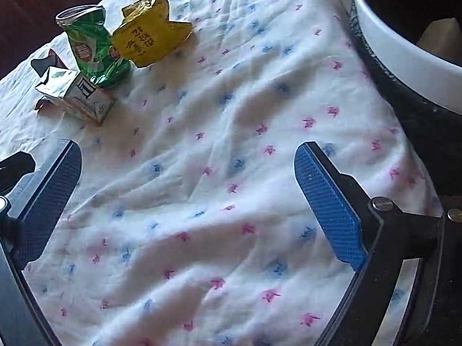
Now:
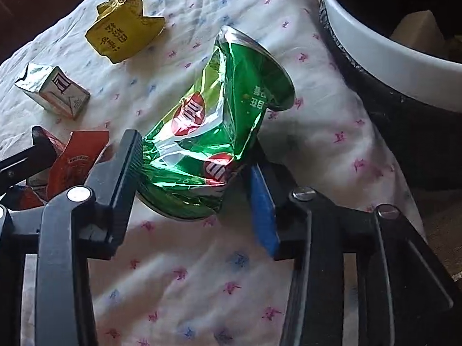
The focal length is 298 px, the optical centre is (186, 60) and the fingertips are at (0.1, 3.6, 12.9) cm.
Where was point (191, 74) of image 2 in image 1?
[222, 81]
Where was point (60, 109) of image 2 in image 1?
[85, 114]
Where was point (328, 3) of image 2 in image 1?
[361, 11]
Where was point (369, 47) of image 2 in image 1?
[404, 57]
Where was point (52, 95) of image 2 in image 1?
[76, 101]
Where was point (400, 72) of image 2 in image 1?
[432, 82]
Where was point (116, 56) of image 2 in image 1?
[142, 60]
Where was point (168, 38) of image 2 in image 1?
[195, 43]
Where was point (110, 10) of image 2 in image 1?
[136, 14]
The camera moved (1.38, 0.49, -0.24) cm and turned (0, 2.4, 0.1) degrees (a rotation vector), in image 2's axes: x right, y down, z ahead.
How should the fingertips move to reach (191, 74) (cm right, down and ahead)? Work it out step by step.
In image 1: (222, 81)
Lens distortion: too large to triangulate
Depth ≈ 21.5 cm
Right of the camera = (x − centre x) × depth ÷ focal length = (191 − 186) × 21.5 ÷ 298 = 0.4 cm
Down from the camera = (y − centre y) × depth ÷ focal length = (74 − 60) × 21.5 ÷ 298 = 1.0 cm
From the fingertips = (right, down, depth) − fingertips = (0.4, 1.0, 21.5) − (0.1, 3.6, 12.9) = (0.3, -2.6, 8.6) cm
Is that point where the fingertips would close? no
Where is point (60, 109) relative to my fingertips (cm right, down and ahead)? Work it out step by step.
In image 1: (85, 114)
Lens distortion: too large to triangulate
Depth ≈ 26.1 cm
Right of the camera ≈ -11.8 cm
Down from the camera ≈ 4.6 cm
From the fingertips = (right, down, depth) − fingertips = (-11.8, 4.6, 26.1) − (0.1, 3.6, 12.9) = (-11.9, 1.0, 13.2) cm
Is that point where the fingertips would close? no
